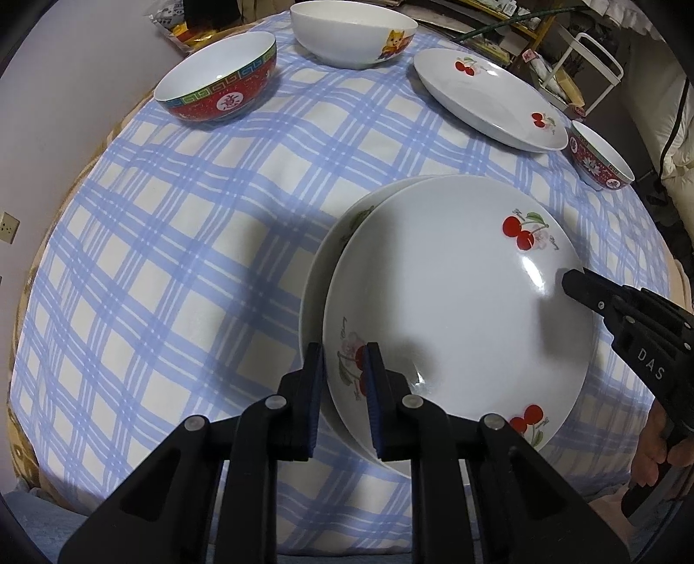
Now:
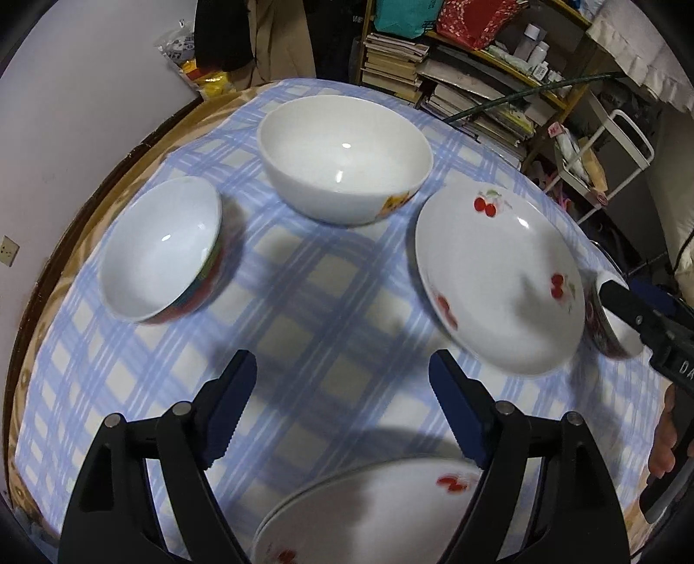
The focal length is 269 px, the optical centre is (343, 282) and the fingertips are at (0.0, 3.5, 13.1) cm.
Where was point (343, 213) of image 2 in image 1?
[355, 47]
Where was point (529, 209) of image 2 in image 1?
[501, 71]
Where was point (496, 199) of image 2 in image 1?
[473, 64]
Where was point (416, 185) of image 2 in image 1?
[409, 29]
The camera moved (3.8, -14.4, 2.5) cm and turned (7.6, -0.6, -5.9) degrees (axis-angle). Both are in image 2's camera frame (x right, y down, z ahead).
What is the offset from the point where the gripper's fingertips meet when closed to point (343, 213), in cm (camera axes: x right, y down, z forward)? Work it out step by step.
Match in image 1: (355, 47)
Lens distortion: too large to triangulate
Estimated depth ≈ 17.5 cm
Right of the camera = (x − centre x) × depth / focal length = (343 − 343) × 17.5 / 269 = 0.0 cm
Down from the camera = (y − centre y) × depth / focal length = (213 − 282) × 17.5 / 269 = -4.5 cm
From the fingertips = (right, down, depth) − fingertips = (0.0, -4.5, 17.5) − (0.0, 3.5, 13.1) = (0.0, -8.0, 4.4) cm
Between the fingers? no
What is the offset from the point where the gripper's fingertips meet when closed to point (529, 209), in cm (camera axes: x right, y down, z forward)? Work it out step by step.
Match in image 1: (501, 71)
Lens distortion: too large to triangulate
Estimated depth ≈ 22.5 cm
Right of the camera ≈ 19.6 cm
Down from the camera ≈ -7.7 cm
From the fingertips = (right, down, depth) − fingertips = (19.6, -7.7, 22.5) − (0.0, 3.5, 13.1) = (19.6, -11.2, 9.4) cm
Between the fingers? no
